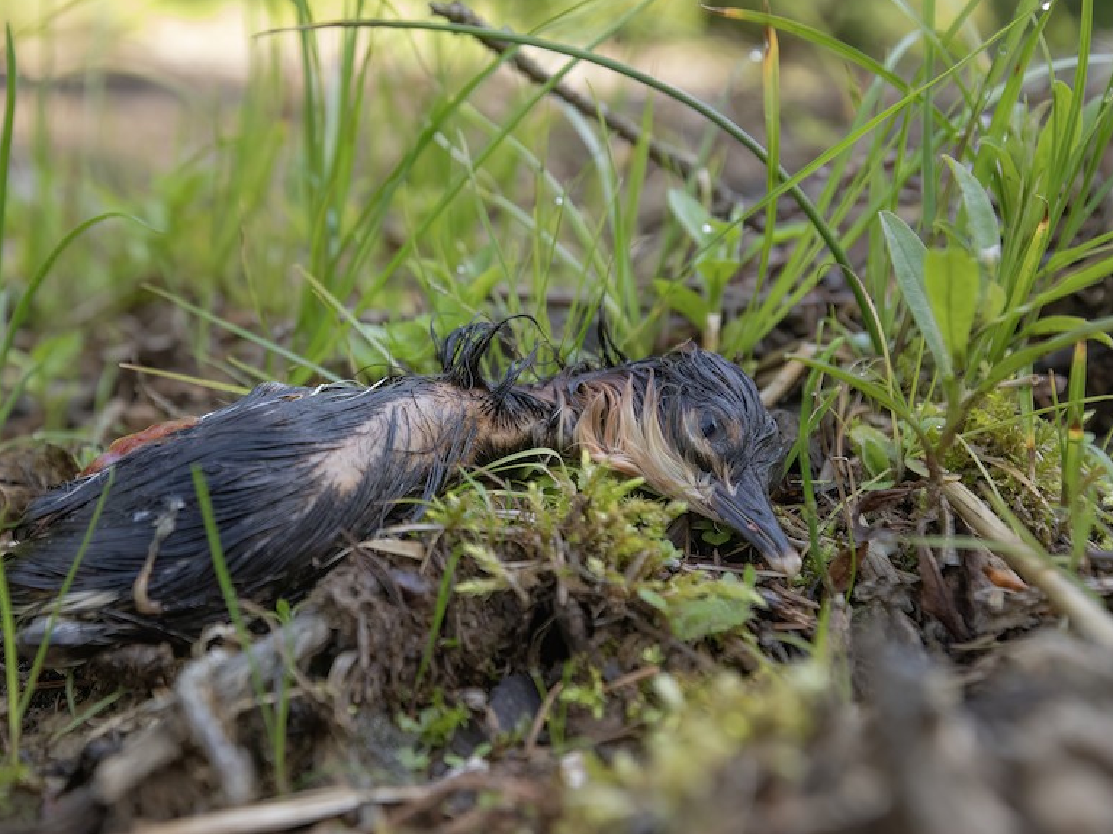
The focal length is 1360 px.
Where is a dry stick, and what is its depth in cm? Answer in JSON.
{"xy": [591, 108], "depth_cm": 30.6}
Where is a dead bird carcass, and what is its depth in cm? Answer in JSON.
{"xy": [362, 476], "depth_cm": 20.7}
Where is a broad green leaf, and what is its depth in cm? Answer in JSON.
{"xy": [916, 287], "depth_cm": 20.9}
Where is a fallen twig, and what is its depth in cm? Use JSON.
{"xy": [1039, 570], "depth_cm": 18.1}
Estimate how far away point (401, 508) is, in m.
0.215
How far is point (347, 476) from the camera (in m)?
0.206
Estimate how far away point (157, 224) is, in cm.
37.2
